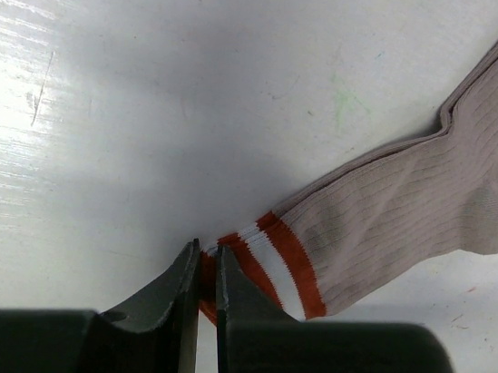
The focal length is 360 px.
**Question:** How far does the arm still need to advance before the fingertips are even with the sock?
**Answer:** 3.1 cm.

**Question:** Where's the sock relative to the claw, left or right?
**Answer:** Right.

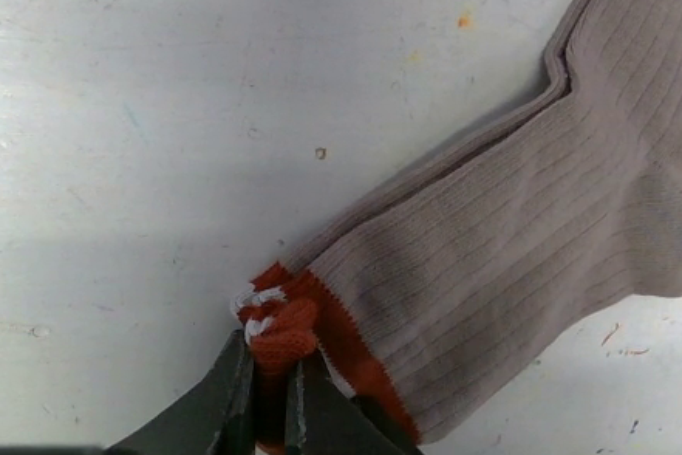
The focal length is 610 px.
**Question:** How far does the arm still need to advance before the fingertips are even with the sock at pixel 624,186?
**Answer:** 4.6 cm.

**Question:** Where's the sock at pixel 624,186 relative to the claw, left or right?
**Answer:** Right.

